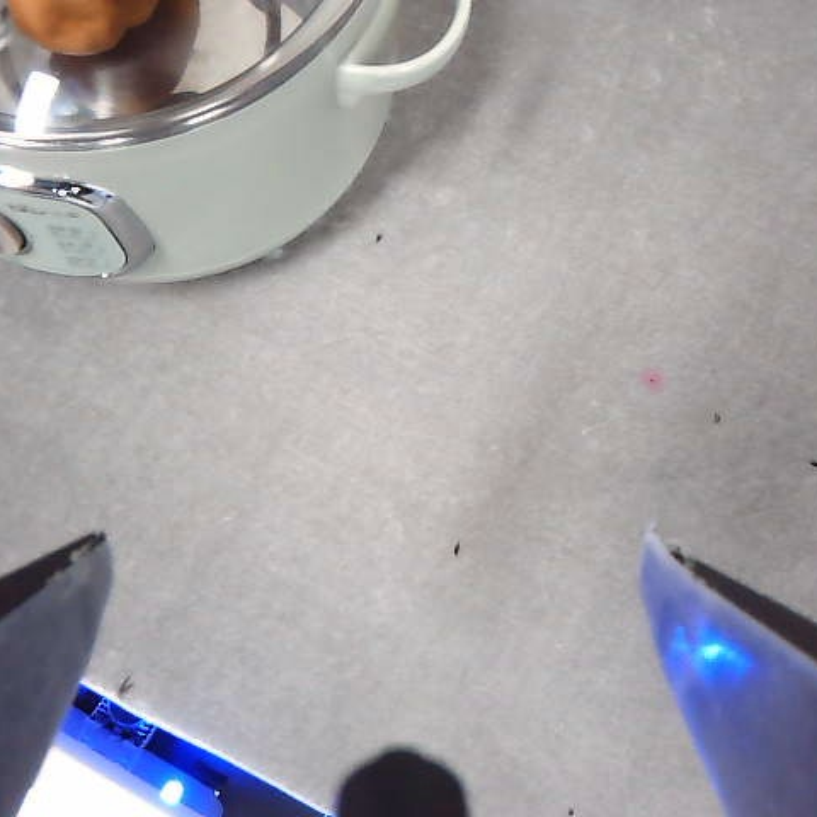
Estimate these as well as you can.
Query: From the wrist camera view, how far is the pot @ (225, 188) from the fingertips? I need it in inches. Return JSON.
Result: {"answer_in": 8.7}
